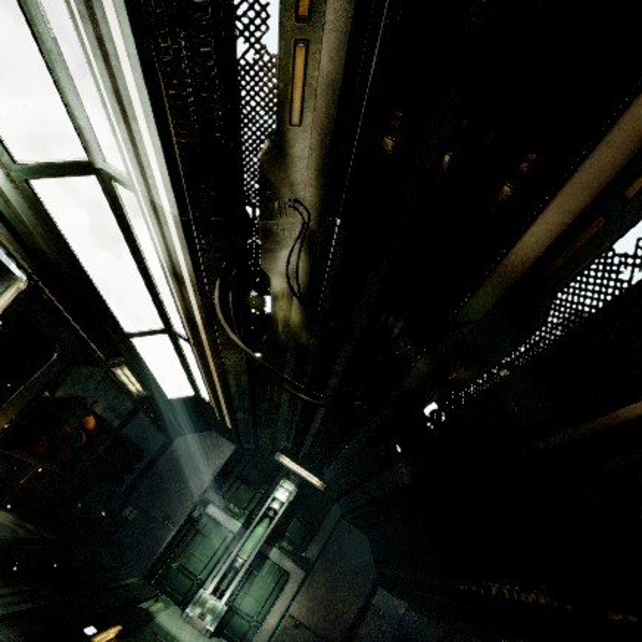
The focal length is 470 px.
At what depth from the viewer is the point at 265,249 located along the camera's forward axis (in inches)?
190

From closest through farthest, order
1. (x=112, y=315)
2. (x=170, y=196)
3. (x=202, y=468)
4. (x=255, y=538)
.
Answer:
(x=170, y=196)
(x=112, y=315)
(x=255, y=538)
(x=202, y=468)

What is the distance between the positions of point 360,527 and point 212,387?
20.8ft

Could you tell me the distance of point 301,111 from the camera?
333cm

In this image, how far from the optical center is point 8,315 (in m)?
5.60

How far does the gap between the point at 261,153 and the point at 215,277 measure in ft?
6.28

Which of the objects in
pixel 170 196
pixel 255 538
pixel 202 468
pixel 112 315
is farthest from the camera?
pixel 202 468

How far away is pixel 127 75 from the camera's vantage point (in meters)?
3.16

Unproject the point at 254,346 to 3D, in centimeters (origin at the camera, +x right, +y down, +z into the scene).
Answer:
(-102, 41, 728)

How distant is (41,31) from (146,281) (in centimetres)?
333

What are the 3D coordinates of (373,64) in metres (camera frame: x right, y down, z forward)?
(0.34, -1.67, 3.09)

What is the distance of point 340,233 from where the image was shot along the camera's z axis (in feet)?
15.3

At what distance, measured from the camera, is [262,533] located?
12589mm

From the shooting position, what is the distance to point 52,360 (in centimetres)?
689

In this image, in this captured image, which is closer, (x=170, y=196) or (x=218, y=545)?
(x=170, y=196)

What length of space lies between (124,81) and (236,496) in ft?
39.6

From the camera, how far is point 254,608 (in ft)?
39.9

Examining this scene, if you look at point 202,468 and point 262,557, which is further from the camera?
point 202,468

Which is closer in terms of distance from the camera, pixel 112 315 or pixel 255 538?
pixel 112 315

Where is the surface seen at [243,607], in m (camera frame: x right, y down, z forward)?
(-2.00, 7.45, 12.16)

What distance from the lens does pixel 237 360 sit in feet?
24.8

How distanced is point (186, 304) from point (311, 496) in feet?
30.1

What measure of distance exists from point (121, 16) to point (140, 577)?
13.1 metres
